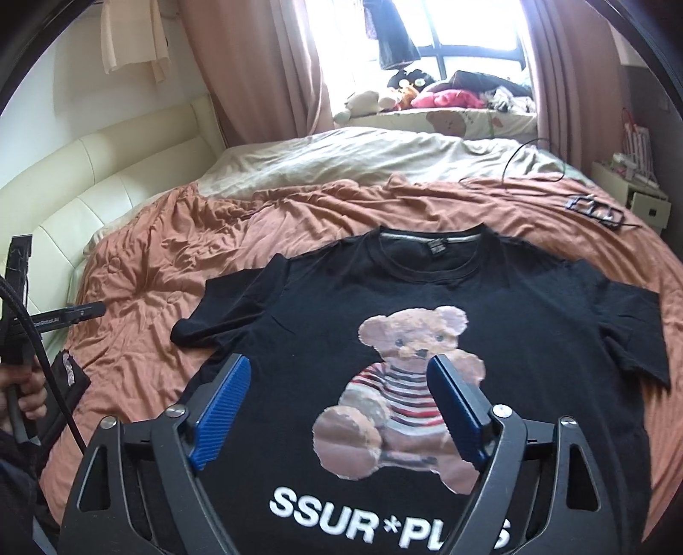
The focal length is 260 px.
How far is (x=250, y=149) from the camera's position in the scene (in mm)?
1145

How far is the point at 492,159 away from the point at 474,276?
26.52 inches

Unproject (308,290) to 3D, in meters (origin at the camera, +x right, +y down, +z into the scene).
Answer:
(-0.047, 0.008, 0.432)

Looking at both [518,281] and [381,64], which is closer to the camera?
[518,281]

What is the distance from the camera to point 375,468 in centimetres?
19.4

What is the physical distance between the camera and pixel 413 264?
1.361ft

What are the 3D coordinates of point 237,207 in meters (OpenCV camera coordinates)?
(-0.321, -0.251, 0.802)

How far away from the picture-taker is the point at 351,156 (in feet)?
2.677

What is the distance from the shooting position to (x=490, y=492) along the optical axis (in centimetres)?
4.2

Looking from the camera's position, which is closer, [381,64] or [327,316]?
[327,316]

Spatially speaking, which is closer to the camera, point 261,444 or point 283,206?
point 261,444

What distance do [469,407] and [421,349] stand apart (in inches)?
9.04

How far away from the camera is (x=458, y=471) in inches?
6.74

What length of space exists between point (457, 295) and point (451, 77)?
5.088 feet

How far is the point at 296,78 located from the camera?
42.05 inches

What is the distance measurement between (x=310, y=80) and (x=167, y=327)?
1.252 meters

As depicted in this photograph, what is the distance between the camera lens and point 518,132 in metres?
1.002
